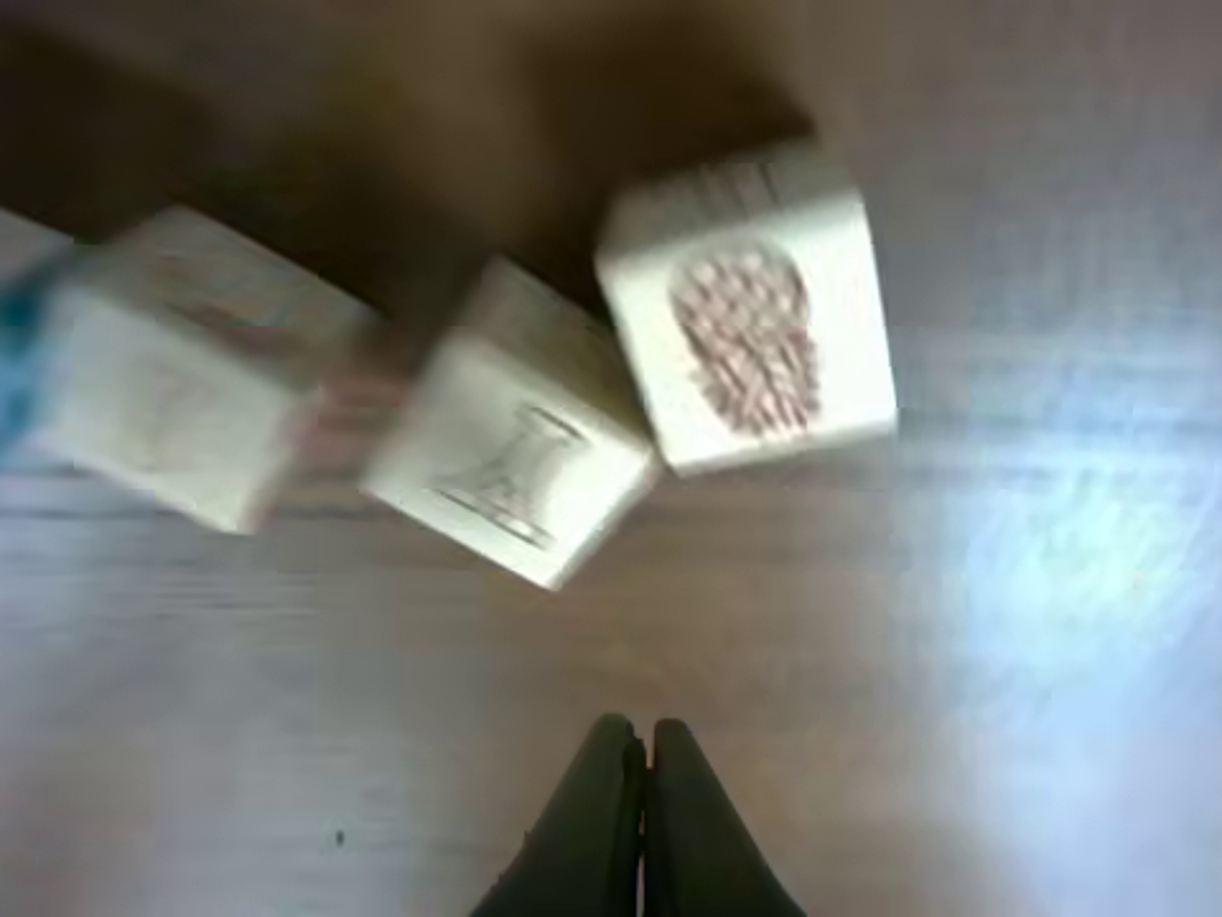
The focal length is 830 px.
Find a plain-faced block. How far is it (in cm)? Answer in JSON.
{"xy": [204, 334], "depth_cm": 10.8}
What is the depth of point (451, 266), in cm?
13.3
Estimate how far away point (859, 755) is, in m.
0.186
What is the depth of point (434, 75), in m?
0.119
